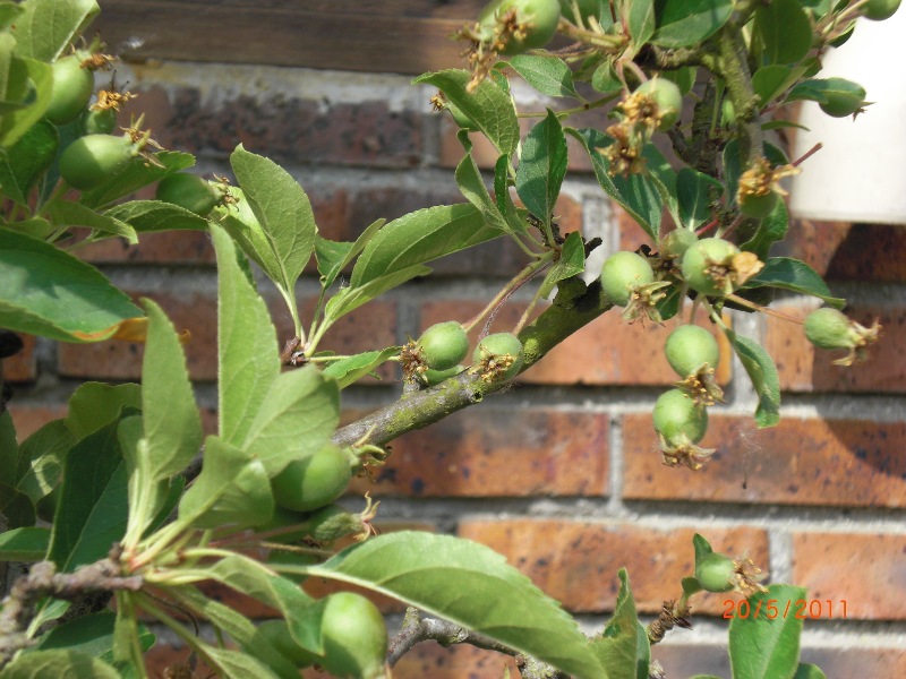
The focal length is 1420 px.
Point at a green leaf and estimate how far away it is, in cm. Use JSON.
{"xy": [240, 345], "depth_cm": 48.6}
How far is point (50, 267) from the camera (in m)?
0.513
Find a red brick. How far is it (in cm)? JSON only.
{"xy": [205, 338], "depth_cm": 104.6}
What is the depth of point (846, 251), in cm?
109.7
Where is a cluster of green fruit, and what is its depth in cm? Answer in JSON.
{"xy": [454, 350], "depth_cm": 61.2}
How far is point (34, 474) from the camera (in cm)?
64.9
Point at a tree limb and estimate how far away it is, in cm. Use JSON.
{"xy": [473, 385], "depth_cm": 60.3}
